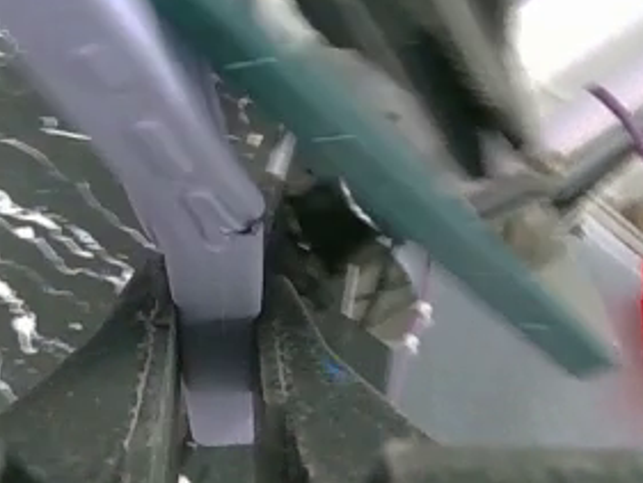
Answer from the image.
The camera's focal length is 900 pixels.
Tell me the distance from the viewpoint to pixel (618, 330). Reply in plain English. Answer: 87.7 cm, roughly.
Is pixel (532, 317) nearer to the point the photo was taken from than pixel (445, 287)? (yes/no) Answer: yes
What's the depth of pixel (245, 335) in this frame? Reply in plain English. Answer: Depth: 12.6 cm.
Camera-wise, pixel (529, 30) or pixel (486, 94), which is closer? Reply in plain English. Answer: Pixel (486, 94), by the look of it.
So how far away from us is pixel (232, 264) in this picture? Reply in plain English. Answer: Close to 11.4 cm.
How far is pixel (618, 330) located from pixel (445, 287)? Reply in plain English. Answer: Roughly 23.8 cm.
Please determine how far apart pixel (486, 94) and pixel (529, 30) are. Reply in plain English. Answer: Best guess: 37.3 cm.
